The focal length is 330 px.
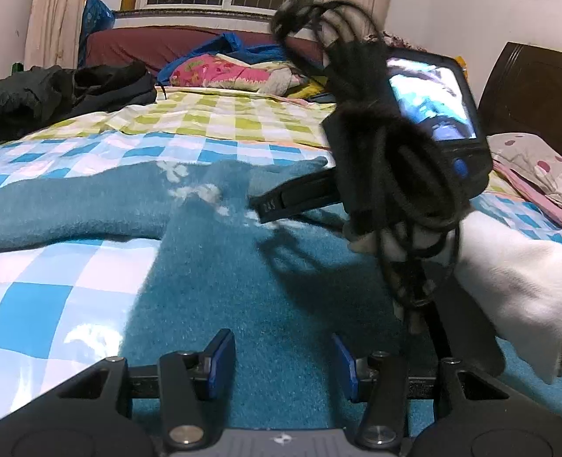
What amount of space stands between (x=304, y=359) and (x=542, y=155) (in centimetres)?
101.4

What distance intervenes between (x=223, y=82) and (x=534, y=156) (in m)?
1.425

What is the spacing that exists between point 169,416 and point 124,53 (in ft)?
7.433

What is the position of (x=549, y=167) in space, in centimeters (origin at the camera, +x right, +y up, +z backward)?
(77.2, 20.1, -70.0)

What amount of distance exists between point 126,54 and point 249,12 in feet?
2.790

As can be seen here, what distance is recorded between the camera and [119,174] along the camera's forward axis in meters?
0.326

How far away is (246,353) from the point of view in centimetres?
16.8

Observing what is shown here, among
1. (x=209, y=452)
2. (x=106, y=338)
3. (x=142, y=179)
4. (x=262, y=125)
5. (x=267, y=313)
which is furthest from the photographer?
(x=262, y=125)

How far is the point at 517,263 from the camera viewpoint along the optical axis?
118 mm

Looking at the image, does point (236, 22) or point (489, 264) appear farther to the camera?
point (236, 22)

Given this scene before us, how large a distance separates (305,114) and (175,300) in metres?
0.860

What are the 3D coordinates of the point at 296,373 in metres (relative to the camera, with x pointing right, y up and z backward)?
(0.008, -0.077, -0.163)

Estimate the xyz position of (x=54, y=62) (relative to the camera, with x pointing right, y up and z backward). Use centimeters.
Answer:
(-141.3, 109.7, -150.8)

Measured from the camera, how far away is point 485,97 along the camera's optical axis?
4.333 ft

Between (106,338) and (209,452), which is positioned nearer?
(209,452)

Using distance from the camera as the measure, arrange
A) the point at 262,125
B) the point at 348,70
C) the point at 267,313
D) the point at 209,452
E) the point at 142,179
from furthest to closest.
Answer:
1. the point at 262,125
2. the point at 142,179
3. the point at 267,313
4. the point at 348,70
5. the point at 209,452

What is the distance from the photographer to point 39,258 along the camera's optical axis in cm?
20.5

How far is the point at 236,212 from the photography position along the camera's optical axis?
12.11 inches

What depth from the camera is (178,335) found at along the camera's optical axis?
0.543 ft

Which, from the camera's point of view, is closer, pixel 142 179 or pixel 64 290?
pixel 64 290

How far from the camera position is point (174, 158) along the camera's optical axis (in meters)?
0.433

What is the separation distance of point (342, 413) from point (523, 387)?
0.477 feet

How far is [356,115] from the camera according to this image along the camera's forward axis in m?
0.115
